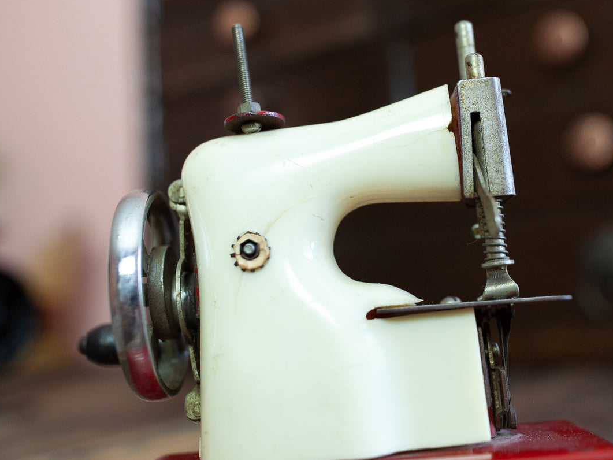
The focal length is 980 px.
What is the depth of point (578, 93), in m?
0.550
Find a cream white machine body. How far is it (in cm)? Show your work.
Location: (319, 305)
Edge pixels: (312, 128), (337, 456)
Span in the image = sqrt((337 - 312)^2 + (456 - 128)^2) = 329 px
Actual span ≈ 10.0 cm
Distance from the camera = focal length * actual span / span in the image = 980 * 10.0 / 329 = 29.8 cm
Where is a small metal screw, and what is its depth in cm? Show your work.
Location: (244, 80)
Edge pixels: (236, 23), (253, 132)
Span in the image = sqrt((253 - 236)^2 + (132 - 23)^2) = 110 px
Actual span ≈ 3.5 cm
Distance from the camera = focal length * actual span / span in the image = 980 * 3.5 / 110 = 31.2 cm
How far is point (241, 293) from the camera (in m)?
0.296
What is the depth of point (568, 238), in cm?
55.3
